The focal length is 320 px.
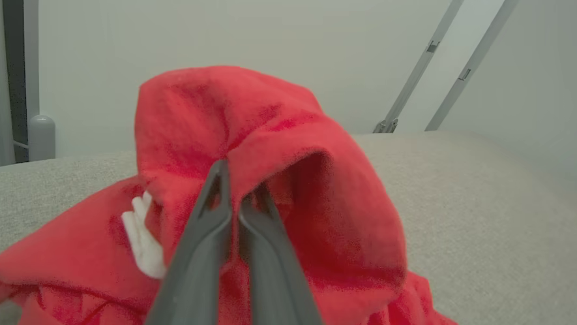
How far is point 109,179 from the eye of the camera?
253mm

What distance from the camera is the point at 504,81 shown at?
0.991 meters

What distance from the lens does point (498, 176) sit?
557 millimetres

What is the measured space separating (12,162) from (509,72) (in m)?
1.229

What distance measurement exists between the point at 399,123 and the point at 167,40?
3.175 feet

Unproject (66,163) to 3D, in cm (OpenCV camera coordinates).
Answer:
(-20.2, 0.1, 26.4)

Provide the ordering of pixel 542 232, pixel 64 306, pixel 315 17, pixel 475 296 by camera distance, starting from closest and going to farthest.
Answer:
pixel 64 306
pixel 475 296
pixel 542 232
pixel 315 17

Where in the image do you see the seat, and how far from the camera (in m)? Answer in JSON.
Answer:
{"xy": [508, 235], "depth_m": 0.386}

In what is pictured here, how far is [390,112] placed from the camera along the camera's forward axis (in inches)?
48.69

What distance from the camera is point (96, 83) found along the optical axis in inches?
19.28

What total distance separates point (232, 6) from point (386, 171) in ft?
1.307

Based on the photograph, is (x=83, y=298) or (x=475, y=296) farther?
(x=475, y=296)

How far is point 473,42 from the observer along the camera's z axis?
105.2 cm

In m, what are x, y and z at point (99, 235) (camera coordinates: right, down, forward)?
(-0.078, 0.030, 0.122)

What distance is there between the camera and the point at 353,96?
3.329 ft

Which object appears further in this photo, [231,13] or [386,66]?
[386,66]

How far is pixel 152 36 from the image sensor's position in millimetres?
506

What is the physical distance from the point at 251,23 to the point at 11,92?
1.426ft

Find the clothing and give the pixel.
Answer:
(278, 136)
